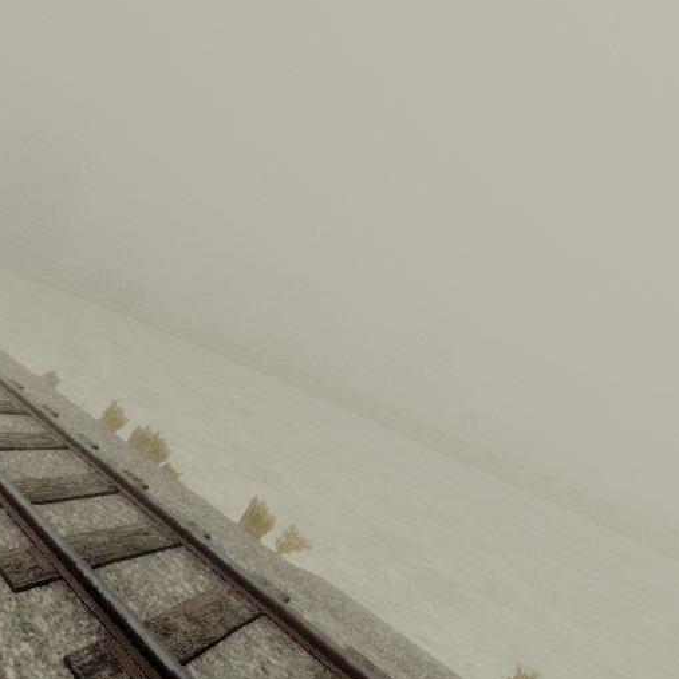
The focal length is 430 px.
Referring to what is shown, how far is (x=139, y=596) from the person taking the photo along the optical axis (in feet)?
13.3

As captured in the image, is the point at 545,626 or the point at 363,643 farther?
the point at 545,626

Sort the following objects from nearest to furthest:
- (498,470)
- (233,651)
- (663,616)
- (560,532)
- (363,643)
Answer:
(233,651)
(363,643)
(663,616)
(560,532)
(498,470)

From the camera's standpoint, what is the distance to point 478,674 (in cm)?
745

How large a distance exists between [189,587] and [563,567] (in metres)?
16.0

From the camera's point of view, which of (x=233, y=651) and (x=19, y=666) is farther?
(x=233, y=651)

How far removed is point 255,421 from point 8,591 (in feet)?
55.0

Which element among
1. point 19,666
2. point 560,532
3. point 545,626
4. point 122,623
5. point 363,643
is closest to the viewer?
point 19,666

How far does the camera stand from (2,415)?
676cm

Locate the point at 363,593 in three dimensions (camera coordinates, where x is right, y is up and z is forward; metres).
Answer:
(0.47, -5.17, 8.52)

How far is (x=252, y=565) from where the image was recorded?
5.45 metres

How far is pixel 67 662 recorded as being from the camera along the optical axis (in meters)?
3.04

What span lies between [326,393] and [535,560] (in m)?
24.3

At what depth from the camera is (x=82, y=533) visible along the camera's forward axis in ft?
14.9

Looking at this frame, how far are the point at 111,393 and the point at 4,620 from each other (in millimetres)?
13382

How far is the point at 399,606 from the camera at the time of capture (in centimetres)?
864

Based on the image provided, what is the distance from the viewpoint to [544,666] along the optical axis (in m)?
8.65

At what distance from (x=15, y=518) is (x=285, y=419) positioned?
18920 millimetres

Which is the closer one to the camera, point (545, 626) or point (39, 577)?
point (39, 577)

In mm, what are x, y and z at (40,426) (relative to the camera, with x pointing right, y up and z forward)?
(-5152, -1519, 6969)
